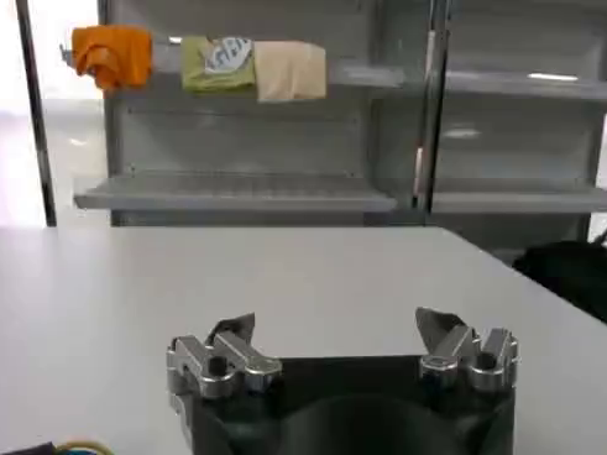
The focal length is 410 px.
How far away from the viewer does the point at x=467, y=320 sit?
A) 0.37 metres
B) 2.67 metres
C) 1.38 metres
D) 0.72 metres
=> A
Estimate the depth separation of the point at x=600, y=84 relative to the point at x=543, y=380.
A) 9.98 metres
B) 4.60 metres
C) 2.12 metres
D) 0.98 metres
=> D
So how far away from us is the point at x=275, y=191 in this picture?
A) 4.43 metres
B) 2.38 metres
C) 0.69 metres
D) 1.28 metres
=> D
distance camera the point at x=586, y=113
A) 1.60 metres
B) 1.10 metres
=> A
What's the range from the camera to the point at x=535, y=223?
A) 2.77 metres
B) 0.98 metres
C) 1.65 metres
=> C
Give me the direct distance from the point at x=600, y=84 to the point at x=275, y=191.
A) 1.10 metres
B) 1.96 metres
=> A
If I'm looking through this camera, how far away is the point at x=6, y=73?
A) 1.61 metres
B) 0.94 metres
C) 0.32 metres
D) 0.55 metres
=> A
